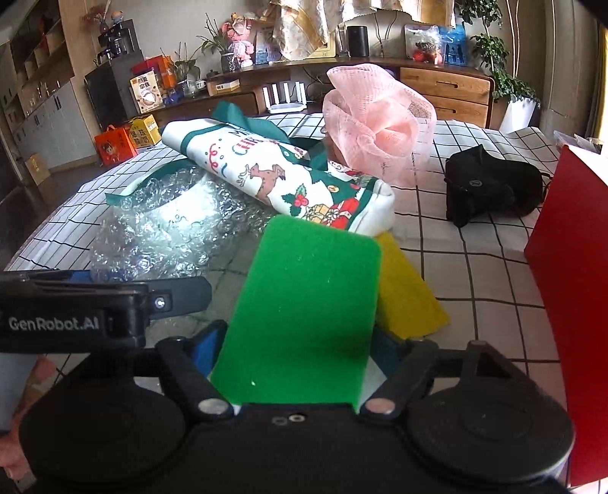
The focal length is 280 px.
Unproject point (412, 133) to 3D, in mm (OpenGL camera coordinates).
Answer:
(109, 120, -237)

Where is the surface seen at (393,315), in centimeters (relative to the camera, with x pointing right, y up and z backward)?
(5.8, -3.5, -16.6)

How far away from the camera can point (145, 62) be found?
1.62 meters

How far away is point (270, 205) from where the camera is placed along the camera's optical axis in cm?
18.4

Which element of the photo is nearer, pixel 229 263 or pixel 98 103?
pixel 229 263

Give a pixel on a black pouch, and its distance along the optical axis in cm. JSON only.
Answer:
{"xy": [490, 186], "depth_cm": 21.4}

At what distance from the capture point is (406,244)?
221 mm

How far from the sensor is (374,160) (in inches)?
9.20

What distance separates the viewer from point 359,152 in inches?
9.34

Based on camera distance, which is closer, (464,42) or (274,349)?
(274,349)

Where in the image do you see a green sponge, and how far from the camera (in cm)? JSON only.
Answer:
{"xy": [308, 296], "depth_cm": 14.1}

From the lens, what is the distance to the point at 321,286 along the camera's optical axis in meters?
0.14

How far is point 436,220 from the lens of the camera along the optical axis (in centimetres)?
23.8

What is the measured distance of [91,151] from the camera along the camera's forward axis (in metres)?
2.17

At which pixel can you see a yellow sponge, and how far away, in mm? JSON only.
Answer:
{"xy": [407, 293], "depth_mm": 172}

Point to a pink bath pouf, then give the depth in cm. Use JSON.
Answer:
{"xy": [376, 125], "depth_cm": 23.3}

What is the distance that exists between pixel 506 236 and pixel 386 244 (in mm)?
127

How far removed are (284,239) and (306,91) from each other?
1.81 m

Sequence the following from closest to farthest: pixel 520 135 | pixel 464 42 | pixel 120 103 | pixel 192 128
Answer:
pixel 192 128 → pixel 520 135 → pixel 464 42 → pixel 120 103

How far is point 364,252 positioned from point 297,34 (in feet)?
5.84

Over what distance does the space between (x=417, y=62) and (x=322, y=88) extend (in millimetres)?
665
